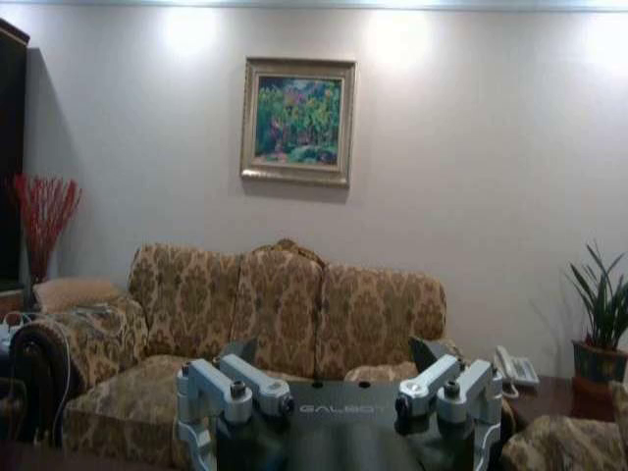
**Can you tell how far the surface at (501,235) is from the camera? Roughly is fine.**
About 2.11 m.

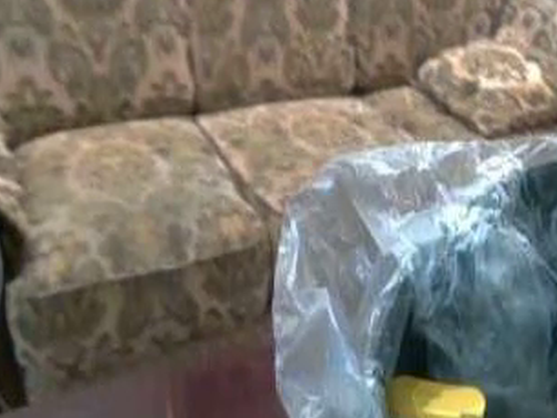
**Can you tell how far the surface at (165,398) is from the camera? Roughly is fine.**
About 0.80 m.

